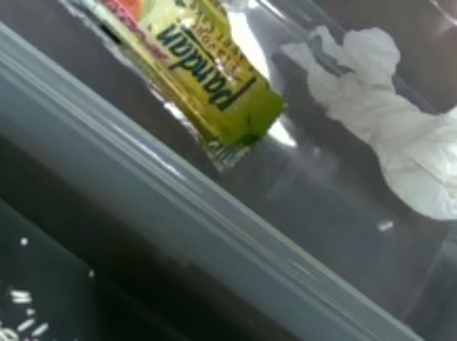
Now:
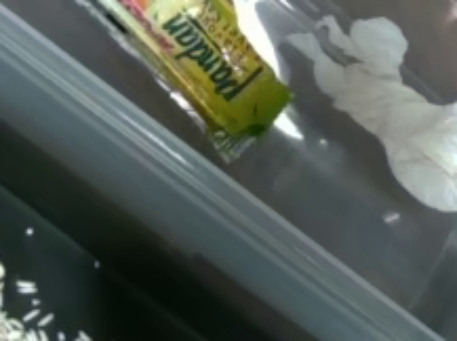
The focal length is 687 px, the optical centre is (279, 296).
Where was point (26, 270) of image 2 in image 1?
[20, 280]
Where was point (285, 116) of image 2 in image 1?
[279, 126]
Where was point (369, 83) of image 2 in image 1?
[362, 92]
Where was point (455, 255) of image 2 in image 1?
[449, 263]
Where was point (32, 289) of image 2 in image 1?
[27, 299]
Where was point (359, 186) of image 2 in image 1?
[352, 195]
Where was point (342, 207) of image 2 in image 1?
[335, 216]
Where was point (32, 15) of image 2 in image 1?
[27, 26]
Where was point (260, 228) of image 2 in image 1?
[252, 239]
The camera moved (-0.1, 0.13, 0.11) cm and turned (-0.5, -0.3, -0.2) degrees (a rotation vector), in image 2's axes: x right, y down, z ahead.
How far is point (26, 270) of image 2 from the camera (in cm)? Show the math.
Match in image 1: (20, 280)
Lens distortion: small
Corrected for the turn = (20, 280) rotated by (0.5, 0.3, 0.2) degrees = (24, 273)
Parallax in y = 273 - 270 = 3 px, too small to triangulate
Estimated depth ≈ 25.6 cm
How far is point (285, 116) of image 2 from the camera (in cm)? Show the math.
Match in image 1: (279, 126)
Lens distortion: small
Corrected for the turn = (279, 126) rotated by (0.5, 0.3, 0.2) degrees = (283, 120)
Parallax in y = 120 - 116 = 4 px, too small to triangulate
Estimated depth ≈ 29.1 cm
